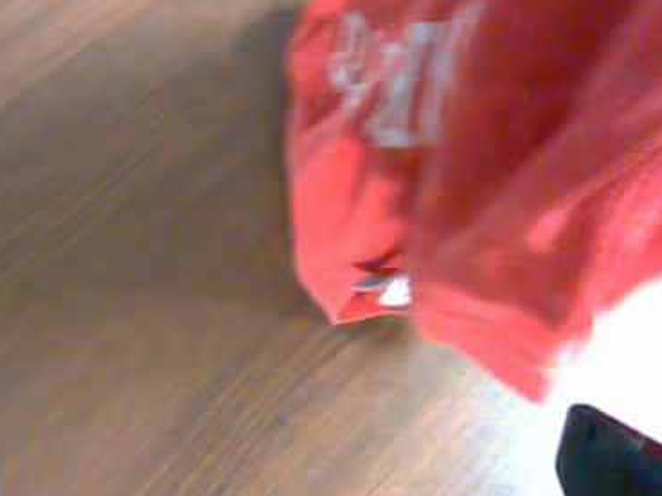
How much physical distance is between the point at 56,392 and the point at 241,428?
4.29 inches

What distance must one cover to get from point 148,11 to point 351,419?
1.014ft

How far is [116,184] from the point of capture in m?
0.364

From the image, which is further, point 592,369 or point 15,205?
point 592,369

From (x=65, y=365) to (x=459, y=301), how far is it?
26.2 cm

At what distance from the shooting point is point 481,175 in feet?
0.484

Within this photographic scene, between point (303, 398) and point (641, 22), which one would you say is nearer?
point (641, 22)

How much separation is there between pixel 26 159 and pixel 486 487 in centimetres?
35.1

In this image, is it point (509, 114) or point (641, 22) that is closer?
point (641, 22)

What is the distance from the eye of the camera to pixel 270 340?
0.359m

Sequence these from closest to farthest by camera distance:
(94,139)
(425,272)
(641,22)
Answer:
(641,22)
(425,272)
(94,139)

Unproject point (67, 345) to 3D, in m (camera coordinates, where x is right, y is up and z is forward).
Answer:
(-0.155, -0.058, 0.332)

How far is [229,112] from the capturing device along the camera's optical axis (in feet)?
1.289

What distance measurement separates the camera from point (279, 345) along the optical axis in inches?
14.13

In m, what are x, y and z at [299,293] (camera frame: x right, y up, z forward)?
(-0.021, -0.029, 0.370)

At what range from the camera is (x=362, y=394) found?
1.189 ft

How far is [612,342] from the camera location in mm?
408

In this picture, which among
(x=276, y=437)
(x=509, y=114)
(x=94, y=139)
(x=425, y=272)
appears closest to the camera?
(x=509, y=114)

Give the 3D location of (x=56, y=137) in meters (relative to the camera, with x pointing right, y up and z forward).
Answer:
(-0.178, 0.072, 0.363)

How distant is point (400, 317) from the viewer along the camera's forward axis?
37.9 centimetres

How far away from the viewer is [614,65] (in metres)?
0.119

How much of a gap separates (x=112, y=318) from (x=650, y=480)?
1.035 feet

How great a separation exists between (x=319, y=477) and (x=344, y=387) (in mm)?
54
